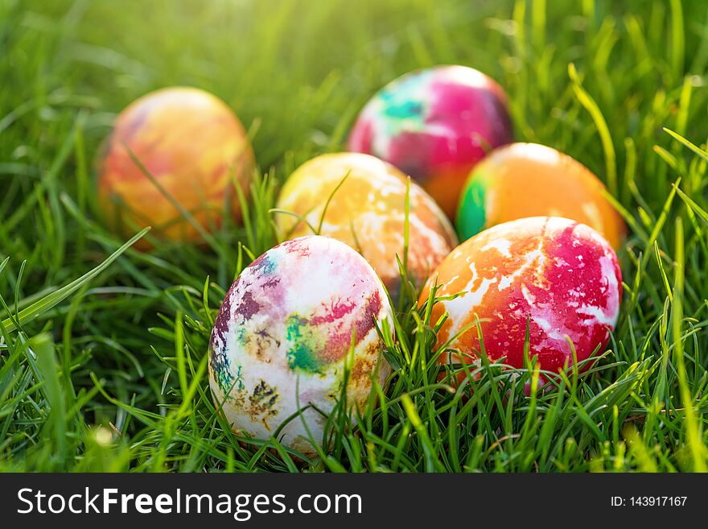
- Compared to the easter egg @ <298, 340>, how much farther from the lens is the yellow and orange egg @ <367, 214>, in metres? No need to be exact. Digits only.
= 0.04
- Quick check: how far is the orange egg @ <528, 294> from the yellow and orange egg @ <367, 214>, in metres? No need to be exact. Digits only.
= 0.06
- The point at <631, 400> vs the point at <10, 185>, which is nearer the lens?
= point at <631, 400>
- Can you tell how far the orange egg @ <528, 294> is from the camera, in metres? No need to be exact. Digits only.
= 0.27
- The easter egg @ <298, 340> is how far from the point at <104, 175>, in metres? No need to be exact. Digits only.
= 0.12
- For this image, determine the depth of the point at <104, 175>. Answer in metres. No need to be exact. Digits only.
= 0.34
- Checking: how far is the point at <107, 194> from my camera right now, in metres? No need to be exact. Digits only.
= 0.34
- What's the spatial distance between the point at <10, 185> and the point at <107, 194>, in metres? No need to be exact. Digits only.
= 0.05
